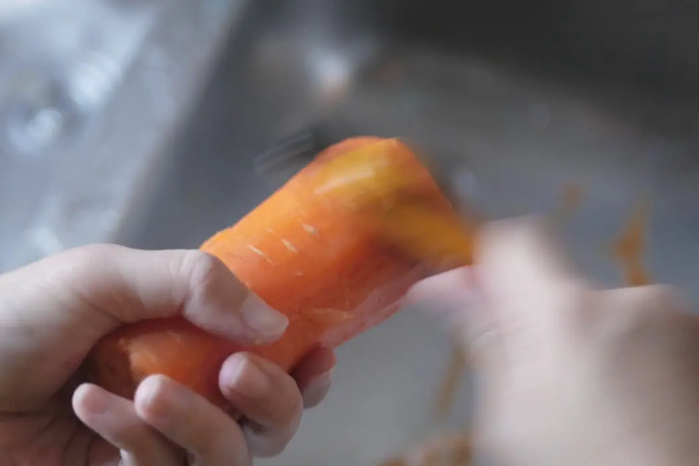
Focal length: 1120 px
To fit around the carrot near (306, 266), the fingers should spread 52 millimetres.
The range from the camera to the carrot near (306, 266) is 362 millimetres.
